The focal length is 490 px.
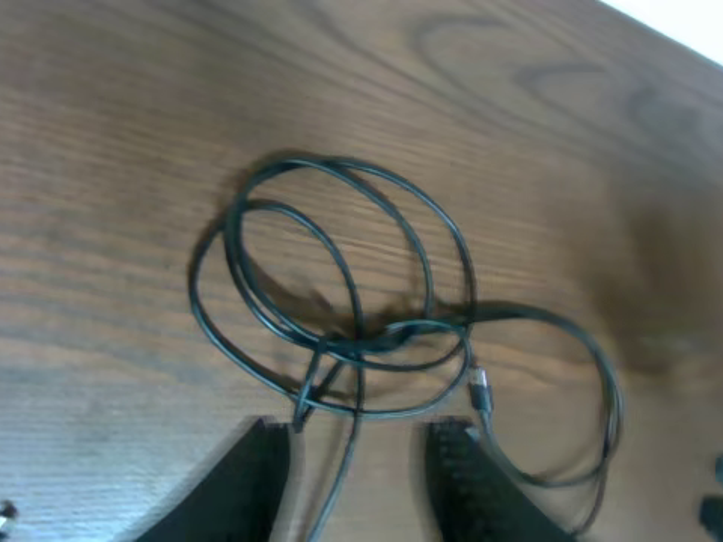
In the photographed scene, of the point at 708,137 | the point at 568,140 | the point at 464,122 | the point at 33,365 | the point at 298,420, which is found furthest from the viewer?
the point at 708,137

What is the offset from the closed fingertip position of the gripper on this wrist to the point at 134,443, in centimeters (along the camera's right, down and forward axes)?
(-11.4, 5.4, 15.3)

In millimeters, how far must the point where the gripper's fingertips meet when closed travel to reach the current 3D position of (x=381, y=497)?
241

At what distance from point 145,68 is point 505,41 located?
0.274m

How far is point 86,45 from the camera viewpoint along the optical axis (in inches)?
9.89

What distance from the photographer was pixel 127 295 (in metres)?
0.252

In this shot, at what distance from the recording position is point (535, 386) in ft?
1.234

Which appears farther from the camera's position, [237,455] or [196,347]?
[196,347]

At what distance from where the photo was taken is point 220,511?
0.196ft

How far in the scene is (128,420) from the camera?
248 millimetres

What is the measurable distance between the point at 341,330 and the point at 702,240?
0.411 meters

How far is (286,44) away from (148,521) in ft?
0.926

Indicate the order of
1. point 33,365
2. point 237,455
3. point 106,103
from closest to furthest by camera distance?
point 237,455
point 33,365
point 106,103

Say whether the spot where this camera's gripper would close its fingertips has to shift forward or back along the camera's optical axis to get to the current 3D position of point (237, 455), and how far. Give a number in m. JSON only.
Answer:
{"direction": "back", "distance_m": 0.020}

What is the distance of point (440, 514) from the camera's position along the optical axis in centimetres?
8.2

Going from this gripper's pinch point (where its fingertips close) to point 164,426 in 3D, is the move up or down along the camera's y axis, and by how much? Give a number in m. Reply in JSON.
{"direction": "down", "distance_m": 0.048}

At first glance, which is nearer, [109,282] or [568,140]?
[109,282]

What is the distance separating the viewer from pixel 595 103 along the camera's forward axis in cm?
43.4

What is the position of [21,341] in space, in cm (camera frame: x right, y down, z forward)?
(-16.2, 3.3, 22.9)

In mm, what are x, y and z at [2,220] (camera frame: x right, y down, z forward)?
(-171, -24, 229)

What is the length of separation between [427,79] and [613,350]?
275mm

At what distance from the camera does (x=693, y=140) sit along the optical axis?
0.500m

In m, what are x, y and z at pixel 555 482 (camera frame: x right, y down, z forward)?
(0.150, 0.164, 0.378)

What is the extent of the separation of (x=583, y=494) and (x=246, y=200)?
0.347m

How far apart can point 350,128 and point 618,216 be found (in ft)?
0.879

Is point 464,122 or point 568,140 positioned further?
point 568,140

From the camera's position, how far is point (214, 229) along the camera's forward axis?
0.900 ft
